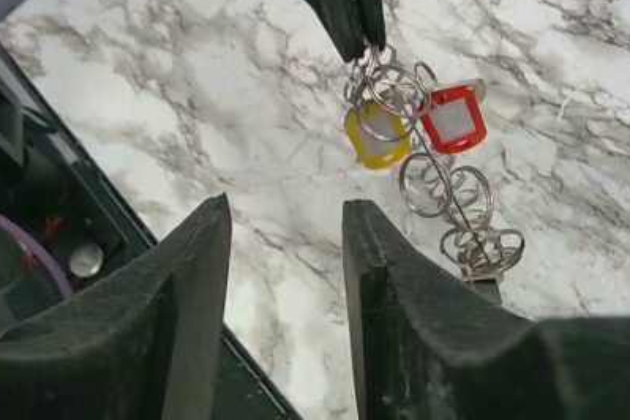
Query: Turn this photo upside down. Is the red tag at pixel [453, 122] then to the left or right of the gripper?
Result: left
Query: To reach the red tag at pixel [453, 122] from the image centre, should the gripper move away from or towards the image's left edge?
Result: away from
